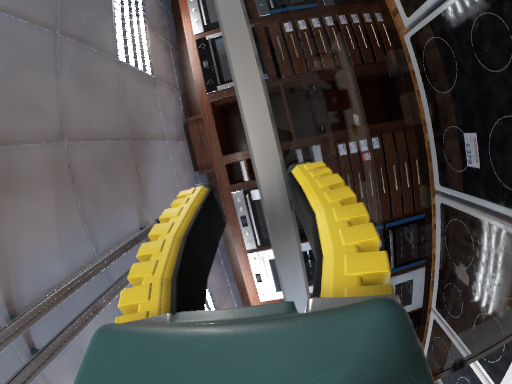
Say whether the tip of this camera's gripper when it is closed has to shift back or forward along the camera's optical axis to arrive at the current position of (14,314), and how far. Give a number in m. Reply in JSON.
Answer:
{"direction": "forward", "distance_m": 0.361}

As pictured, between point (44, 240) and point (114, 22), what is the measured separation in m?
1.582

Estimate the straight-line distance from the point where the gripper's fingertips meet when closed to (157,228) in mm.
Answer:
56

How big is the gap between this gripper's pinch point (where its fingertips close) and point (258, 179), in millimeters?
13

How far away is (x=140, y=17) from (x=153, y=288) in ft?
8.603

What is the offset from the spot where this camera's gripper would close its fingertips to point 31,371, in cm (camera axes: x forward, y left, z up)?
(27.5, 67.8, -53.8)

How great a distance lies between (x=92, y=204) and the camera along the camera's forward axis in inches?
42.40

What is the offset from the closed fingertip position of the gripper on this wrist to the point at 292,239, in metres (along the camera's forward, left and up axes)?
(0.010, -0.022, -0.024)

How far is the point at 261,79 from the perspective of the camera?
135 mm

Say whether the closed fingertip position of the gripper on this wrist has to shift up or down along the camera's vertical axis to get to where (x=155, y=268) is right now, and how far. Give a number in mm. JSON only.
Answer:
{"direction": "down", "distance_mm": 23}

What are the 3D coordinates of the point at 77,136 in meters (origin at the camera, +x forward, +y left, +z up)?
(1.027, 0.880, 0.273)

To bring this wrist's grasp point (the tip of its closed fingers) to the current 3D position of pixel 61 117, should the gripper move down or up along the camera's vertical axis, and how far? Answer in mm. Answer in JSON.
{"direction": "up", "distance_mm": 351}

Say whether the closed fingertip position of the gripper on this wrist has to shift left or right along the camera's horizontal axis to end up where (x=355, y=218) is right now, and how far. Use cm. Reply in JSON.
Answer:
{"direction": "right", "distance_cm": 3.5}

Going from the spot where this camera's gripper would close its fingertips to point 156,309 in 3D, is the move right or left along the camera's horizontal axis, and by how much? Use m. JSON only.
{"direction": "left", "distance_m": 0.030}

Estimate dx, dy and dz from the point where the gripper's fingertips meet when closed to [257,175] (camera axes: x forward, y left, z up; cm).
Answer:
(0.6, -0.1, 1.4)

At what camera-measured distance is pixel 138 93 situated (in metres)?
1.708

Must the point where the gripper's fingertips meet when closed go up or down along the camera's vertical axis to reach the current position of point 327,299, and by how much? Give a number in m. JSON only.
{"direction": "down", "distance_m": 0.022}

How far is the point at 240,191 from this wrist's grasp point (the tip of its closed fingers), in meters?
2.266

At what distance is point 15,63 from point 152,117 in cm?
129.2

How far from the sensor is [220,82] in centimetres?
222.8
